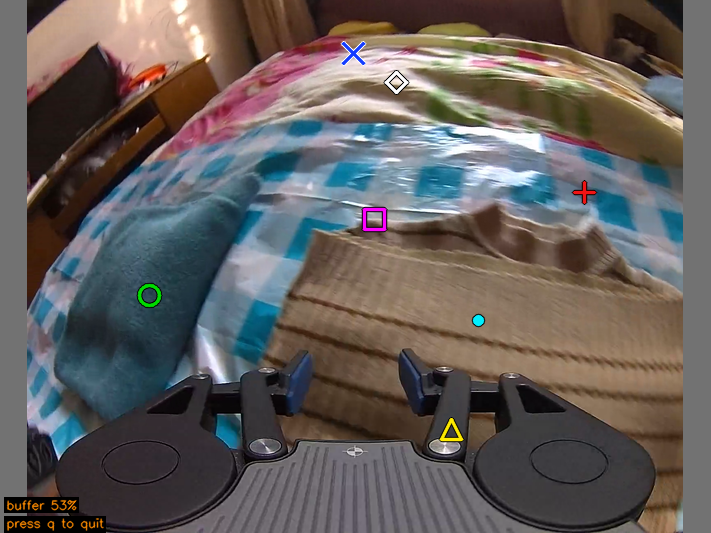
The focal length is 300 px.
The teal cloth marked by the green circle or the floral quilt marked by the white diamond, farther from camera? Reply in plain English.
Of the teal cloth marked by the green circle and the floral quilt marked by the white diamond, the one with the larger depth is the floral quilt.
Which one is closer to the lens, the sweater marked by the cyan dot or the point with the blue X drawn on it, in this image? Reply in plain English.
Of the sweater marked by the cyan dot and the point with the blue X drawn on it, the camera is closer to the sweater marked by the cyan dot.
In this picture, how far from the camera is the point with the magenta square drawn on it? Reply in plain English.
The camera is separated from the point with the magenta square drawn on it by 29 centimeters.
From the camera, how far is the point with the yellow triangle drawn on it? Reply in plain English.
From the viewpoint of this photo, the point with the yellow triangle drawn on it is 6 centimeters away.
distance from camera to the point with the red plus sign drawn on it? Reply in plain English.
The point with the red plus sign drawn on it sits 27 centimeters from the camera.
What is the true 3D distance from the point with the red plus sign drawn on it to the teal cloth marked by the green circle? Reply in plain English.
Measured in 3D, the distance from the point with the red plus sign drawn on it to the teal cloth marked by the green circle is 48 centimeters.
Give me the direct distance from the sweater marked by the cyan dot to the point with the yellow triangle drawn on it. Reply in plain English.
Between the sweater marked by the cyan dot and the point with the yellow triangle drawn on it, the distance is 17 centimeters.
